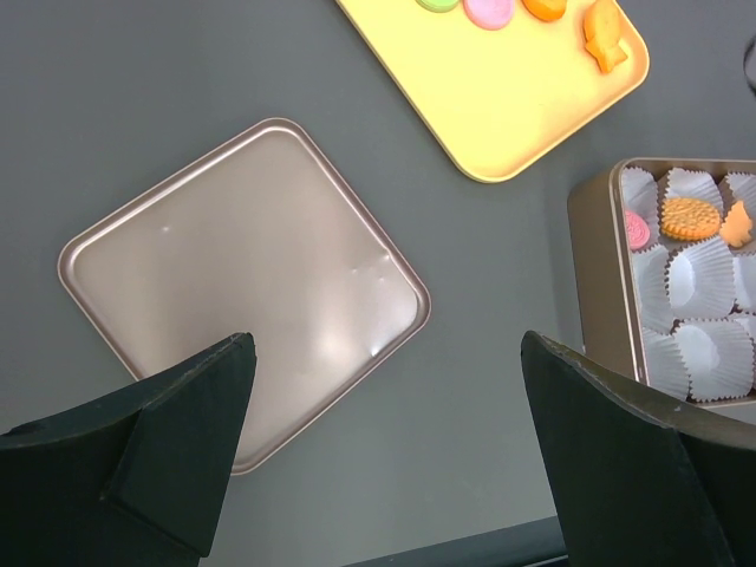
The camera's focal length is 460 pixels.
Is the strip of image to the left of the orange cookie at (689,219) wider than the strip to its right?

yes

Which vertical edge of the frame is not the closest one to the orange cookie at (689,219), right or left?

left

